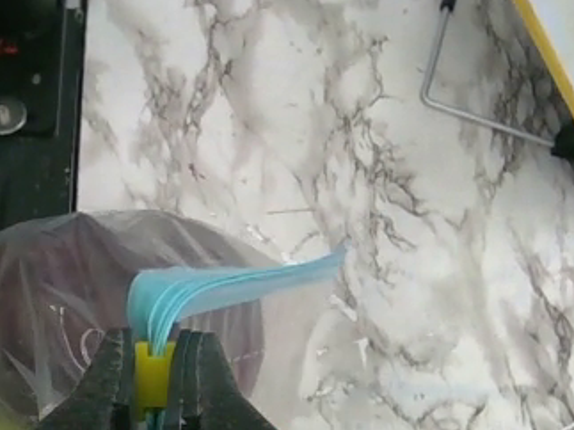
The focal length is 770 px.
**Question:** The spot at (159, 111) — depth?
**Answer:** The depth is 20.5 in.

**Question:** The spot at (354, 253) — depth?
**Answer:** The depth is 19.6 in.

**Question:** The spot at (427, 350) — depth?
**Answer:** The depth is 18.8 in.

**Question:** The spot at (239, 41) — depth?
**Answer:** The depth is 22.1 in.

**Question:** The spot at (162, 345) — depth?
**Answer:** The depth is 5.2 in.

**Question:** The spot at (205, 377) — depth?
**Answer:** The depth is 4.4 in.

